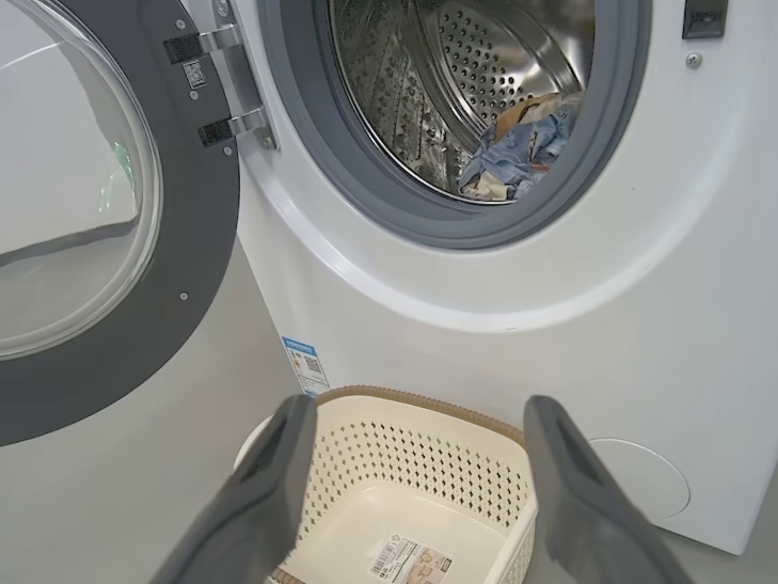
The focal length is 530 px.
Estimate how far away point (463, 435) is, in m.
0.52
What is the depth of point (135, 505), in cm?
67.2
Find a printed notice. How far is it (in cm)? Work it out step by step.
Location: (410, 565)
Edges: (380, 550), (442, 580)
Size in the image = sqrt((442 - 380)**2 + (580 - 550)**2) = 69 px
Actual size ~ 7.1 cm
Distance from the camera = focal length * actual size / size in the image = 530 * 7.1 / 69 = 54.5 cm
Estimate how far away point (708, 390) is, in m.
0.37
